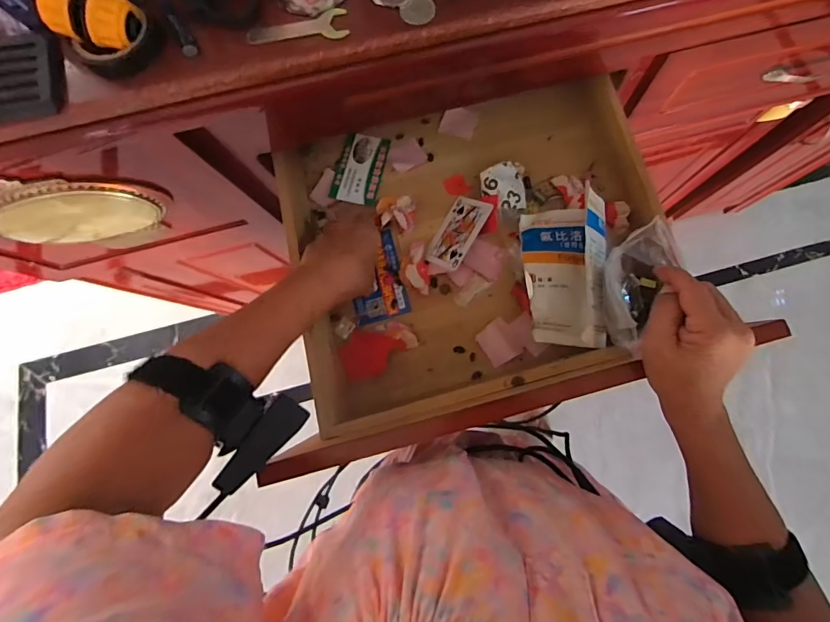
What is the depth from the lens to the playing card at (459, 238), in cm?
47.3
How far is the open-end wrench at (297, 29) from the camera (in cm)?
28.8
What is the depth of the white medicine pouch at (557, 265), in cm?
40.7
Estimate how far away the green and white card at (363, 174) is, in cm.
50.7
